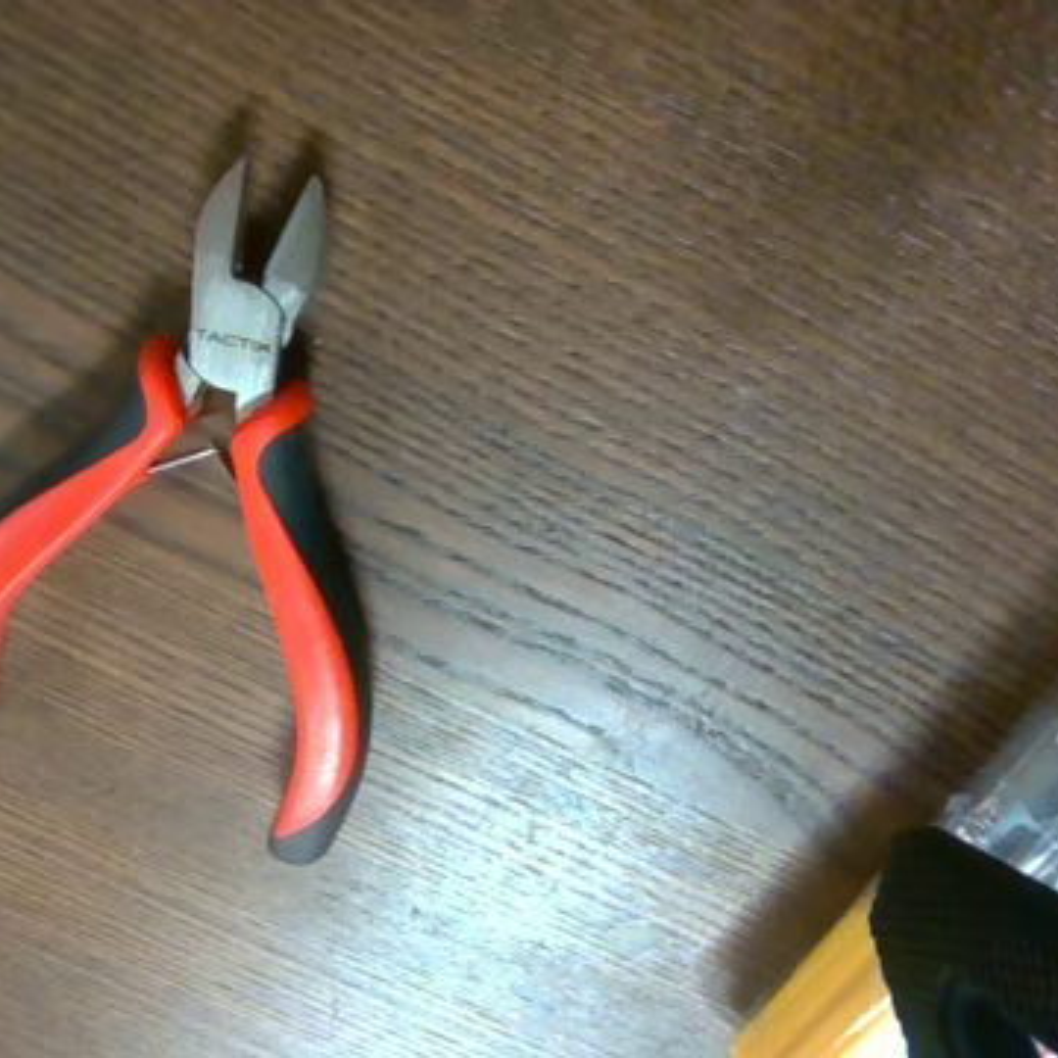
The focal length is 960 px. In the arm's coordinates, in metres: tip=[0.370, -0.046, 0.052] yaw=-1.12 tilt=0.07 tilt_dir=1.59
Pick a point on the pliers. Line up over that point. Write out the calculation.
Pliers: at (19, 539)
Going straight down, the gripper lands at: (439, 595)
Offset right in the picture ≈ -0.062 m
Offset up in the picture ≈ 0.012 m
Picture right, in the arm's axes = (cos(yaw), sin(yaw)) = (cos(-1.12), sin(-1.12)) = (0.436, -0.900)
Picture up, in the arm's axes = (-sin(yaw), cos(yaw)) = (0.900, 0.436)
Move = offset right · picture right + offset up · picture up = -0.062 · (0.436, -0.900) + 0.012 · (0.900, 0.436) = (-0.016, 0.061) m
Target = tip + move = (0.370, -0.046) + (-0.016, 0.061) = (0.354, 0.015) m
Length of the move = √((-0.016)² + 0.061²) = 0.063 m
Already lined up (within 0.02 m)? 0.063 ≥ 0.02, so no
